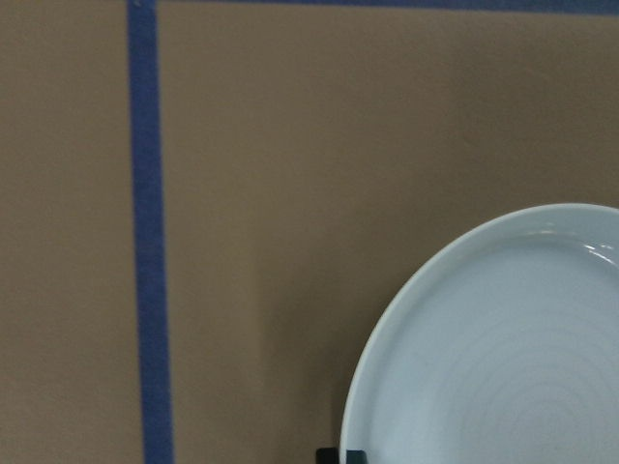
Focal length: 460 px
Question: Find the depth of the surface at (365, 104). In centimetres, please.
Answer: 17.8

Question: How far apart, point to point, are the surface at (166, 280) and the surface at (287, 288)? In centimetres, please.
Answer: 4.4

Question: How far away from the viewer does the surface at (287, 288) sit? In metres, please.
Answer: 0.172

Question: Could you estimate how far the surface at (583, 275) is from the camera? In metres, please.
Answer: 0.177

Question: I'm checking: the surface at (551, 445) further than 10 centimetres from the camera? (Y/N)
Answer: Y.

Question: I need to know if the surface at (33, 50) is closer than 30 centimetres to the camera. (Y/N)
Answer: Y.

